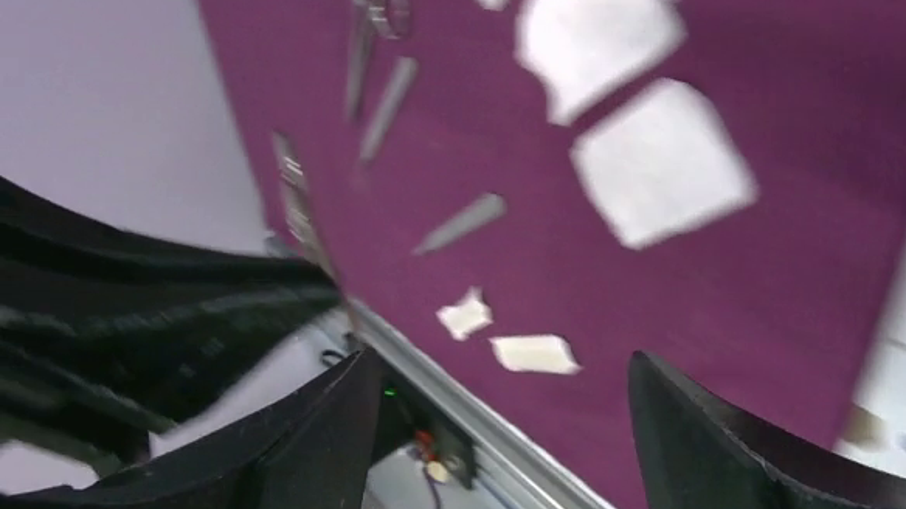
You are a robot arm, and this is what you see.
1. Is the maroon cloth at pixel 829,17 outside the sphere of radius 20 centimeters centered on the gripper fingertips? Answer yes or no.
No.
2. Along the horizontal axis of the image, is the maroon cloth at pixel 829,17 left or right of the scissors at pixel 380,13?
Right.
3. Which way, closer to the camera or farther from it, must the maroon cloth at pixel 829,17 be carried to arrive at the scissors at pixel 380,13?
Farther.
